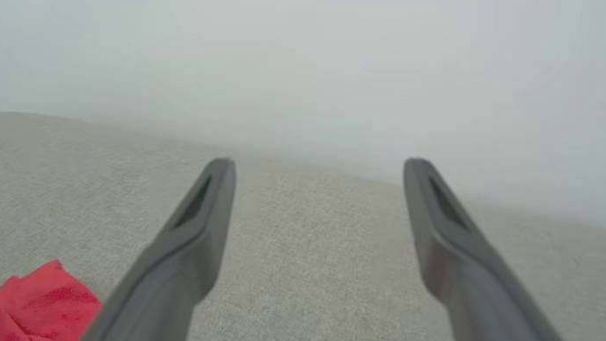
(1) Camera distance of point (70,31)? Answer in a sentence.
Solution: It's roughly 75.5cm from the lens.
(2) Give me the depth of point (420,28). Tell me briefly.
Solution: 50.5cm, roughly.
(3) Give me the depth of point (30,212). Tell me briefly.
Solution: Looks like 40.2cm.
(4) What's the z-distance of point (122,113) from the camera? Tell me briefly.
Solution: 79.3cm.
(5) From the camera, how far is point (382,292)? Tell me briefly.
Solution: Approximately 30.9cm.
